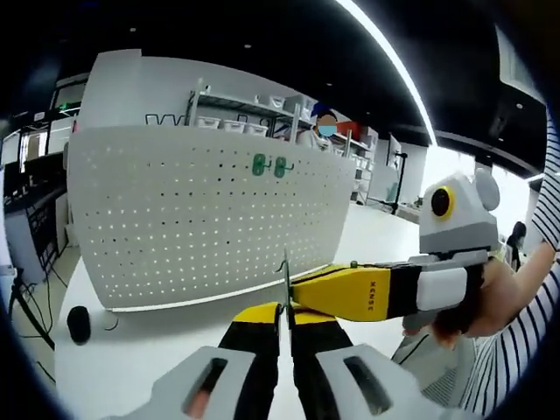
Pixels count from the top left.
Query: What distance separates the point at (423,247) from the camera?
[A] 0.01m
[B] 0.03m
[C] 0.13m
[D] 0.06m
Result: [C] 0.13m
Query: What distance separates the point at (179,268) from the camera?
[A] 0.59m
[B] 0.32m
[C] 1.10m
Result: [B] 0.32m
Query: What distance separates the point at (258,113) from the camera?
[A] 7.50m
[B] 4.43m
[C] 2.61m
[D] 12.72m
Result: [C] 2.61m
